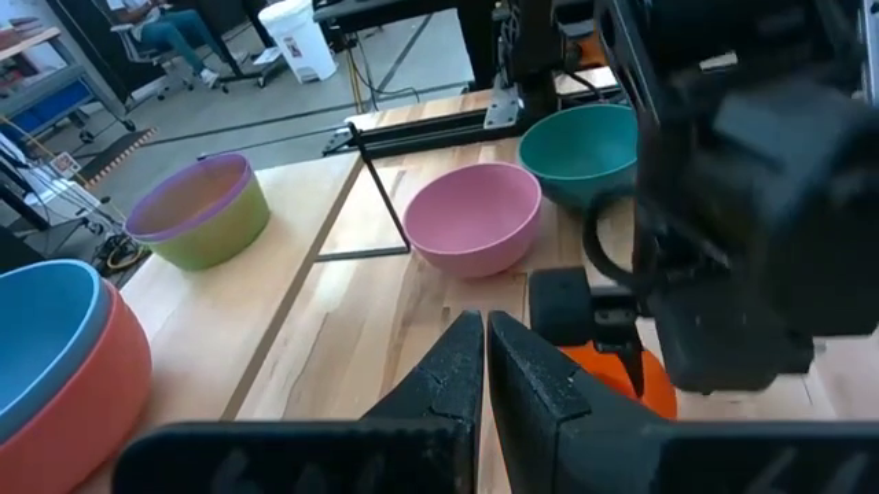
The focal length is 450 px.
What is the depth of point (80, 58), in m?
3.881
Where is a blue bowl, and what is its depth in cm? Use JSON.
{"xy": [56, 299], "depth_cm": 29.4}
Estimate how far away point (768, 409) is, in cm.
31.6
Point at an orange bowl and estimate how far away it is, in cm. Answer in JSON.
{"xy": [77, 431], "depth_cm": 22.1}
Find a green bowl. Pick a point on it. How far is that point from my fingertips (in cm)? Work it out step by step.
Where the fingertips would meet: at (484, 329), depth ≈ 11.0 cm
Green bowl: at (199, 218), depth ≈ 35.7 cm
Forward = object depth - fingertip depth = 35.7 - 11.0 = 24.7 cm
Right of the fingertips ≈ -20.7 cm
Down from the fingertips ≈ -4.6 cm
Distance = √(forward² + right² + down²) = √(24.7² + (-20.7)² + (-4.6)²) = 32.6 cm
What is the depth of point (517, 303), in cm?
45.3
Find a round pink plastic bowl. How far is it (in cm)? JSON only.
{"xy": [471, 217], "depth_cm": 53.0}
